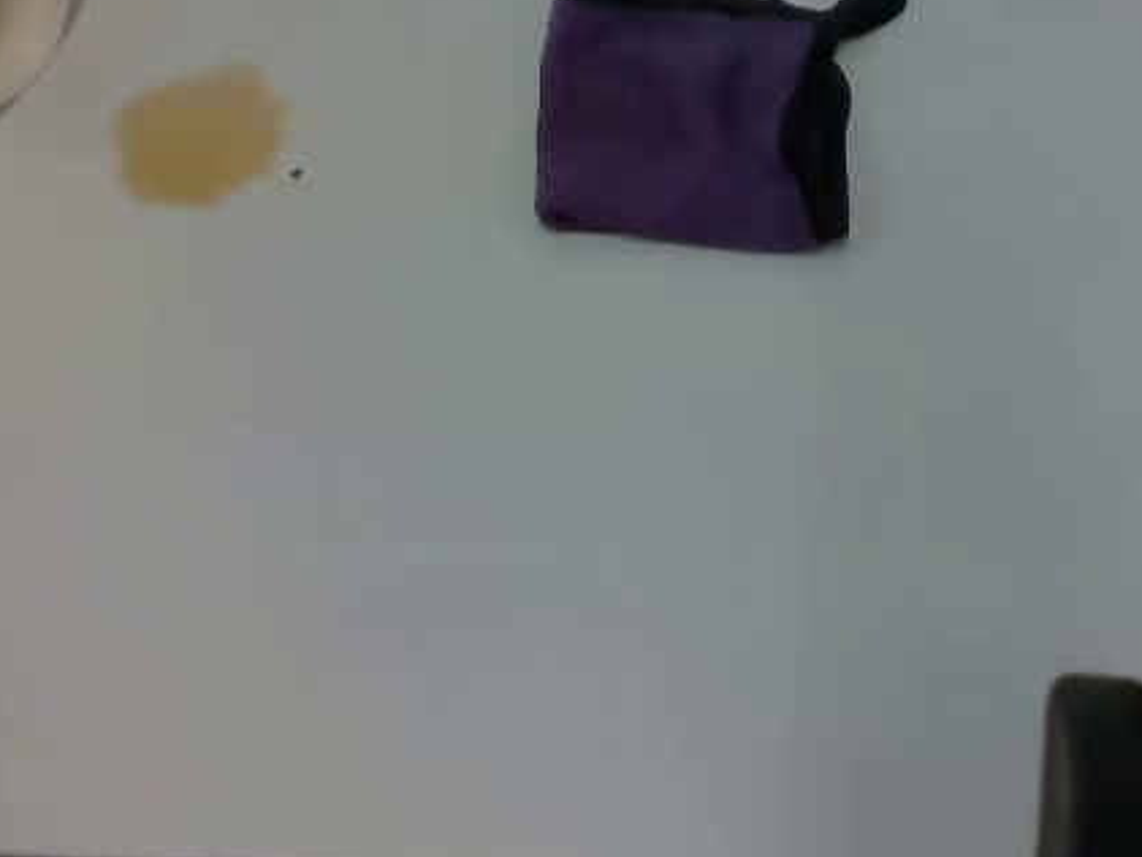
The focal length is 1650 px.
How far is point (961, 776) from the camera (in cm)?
48.9
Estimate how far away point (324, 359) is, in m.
0.558
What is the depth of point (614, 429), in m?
0.546
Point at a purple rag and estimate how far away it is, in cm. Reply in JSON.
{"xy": [693, 101], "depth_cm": 60.6}
